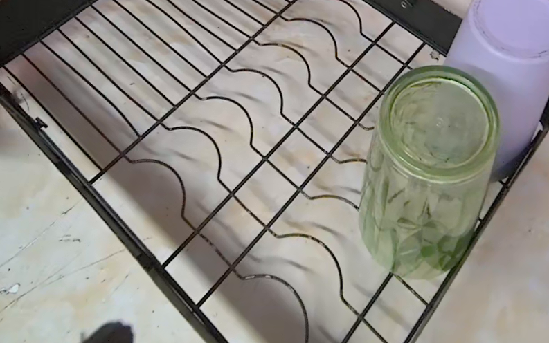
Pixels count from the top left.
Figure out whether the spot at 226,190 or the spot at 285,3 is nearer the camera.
The spot at 226,190
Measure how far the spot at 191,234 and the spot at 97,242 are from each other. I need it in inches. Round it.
3 inches
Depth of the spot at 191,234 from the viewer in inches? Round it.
15 inches
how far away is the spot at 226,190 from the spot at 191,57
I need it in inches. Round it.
5 inches
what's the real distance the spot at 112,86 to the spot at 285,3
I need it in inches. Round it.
7 inches
